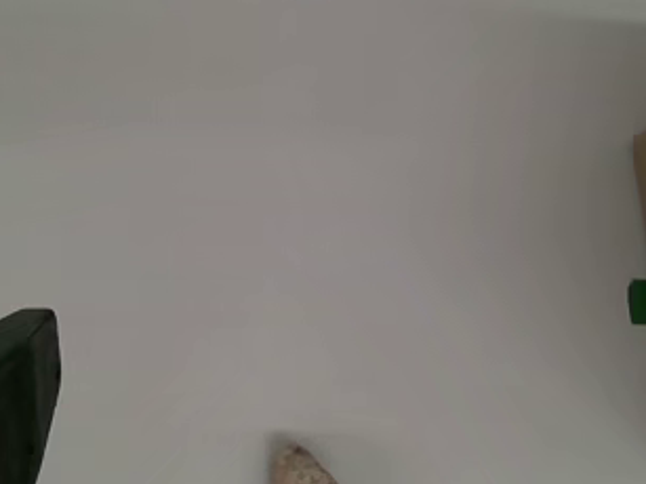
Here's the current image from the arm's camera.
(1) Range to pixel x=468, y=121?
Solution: 461mm
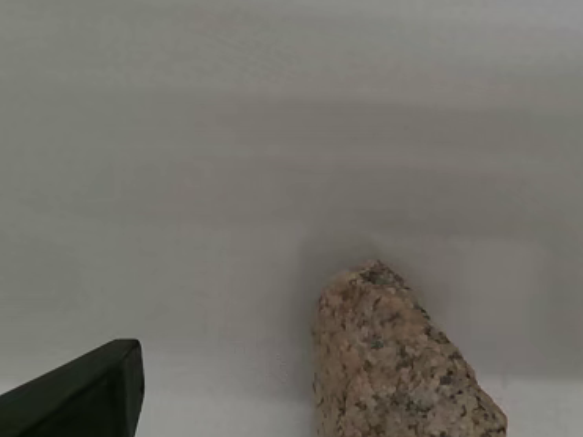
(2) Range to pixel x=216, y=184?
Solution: 130mm
